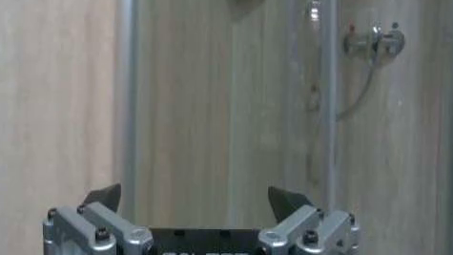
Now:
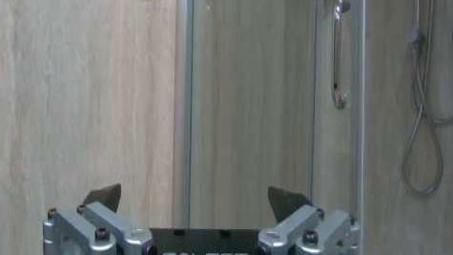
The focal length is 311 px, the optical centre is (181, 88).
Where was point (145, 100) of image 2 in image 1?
[83, 105]
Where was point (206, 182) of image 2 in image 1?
[156, 198]
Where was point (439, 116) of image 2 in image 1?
[332, 113]
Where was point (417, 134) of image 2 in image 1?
[316, 129]
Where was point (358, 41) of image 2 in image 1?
[327, 47]
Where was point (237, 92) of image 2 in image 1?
[196, 95]
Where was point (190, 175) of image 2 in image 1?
[134, 190]
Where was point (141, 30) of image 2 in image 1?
[79, 17]
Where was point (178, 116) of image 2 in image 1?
[120, 123]
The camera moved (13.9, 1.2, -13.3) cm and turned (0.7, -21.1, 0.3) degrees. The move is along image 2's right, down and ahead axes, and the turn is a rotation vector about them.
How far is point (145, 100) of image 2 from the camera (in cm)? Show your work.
In image 1: (83, 105)
Lens distortion: small
Corrected for the turn = (83, 105) rotated by (-0.7, 21.1, -0.3) degrees = (201, 108)
Disparity in x = 201 - 145 = 56 px
Pixels from centre = 201 - 181 = 20 px
Depth = (focal length * move right - pixels from centre * move ahead) / disparity = (311 * 13.9 - 20 * (-13.3)) / 56 = (4322.9 - (-266)) / 56 = 4588.9 / 56 = 81.9 cm
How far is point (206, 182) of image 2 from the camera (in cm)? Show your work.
In image 1: (156, 198)
Lens distortion: small, but non-square pixels can throw off triangulation
Depth: about 82.9 cm
